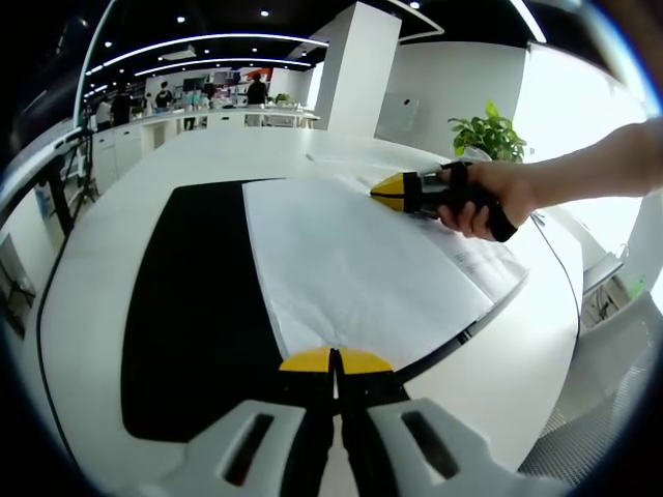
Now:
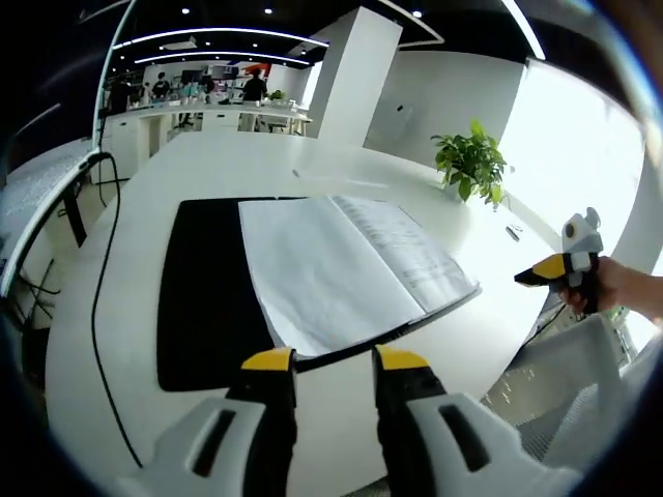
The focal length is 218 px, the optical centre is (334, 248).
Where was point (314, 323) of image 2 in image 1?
[353, 332]
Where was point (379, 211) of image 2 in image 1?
hidden
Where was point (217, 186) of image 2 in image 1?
[217, 172]
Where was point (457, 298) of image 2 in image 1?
[516, 284]
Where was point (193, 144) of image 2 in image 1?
[195, 137]
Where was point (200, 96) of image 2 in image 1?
[203, 102]
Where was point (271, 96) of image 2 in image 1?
[276, 99]
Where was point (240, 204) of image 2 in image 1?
[245, 186]
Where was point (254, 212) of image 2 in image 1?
[261, 193]
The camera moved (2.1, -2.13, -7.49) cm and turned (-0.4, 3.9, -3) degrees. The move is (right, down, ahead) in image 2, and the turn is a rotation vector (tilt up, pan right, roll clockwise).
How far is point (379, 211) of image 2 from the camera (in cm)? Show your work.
In image 1: hidden, so can't triangulate
Depth ≈ 45.0 cm
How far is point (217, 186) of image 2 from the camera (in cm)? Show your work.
In image 1: (217, 172)
Lens distortion: too large to triangulate
Depth ≈ 38.7 cm
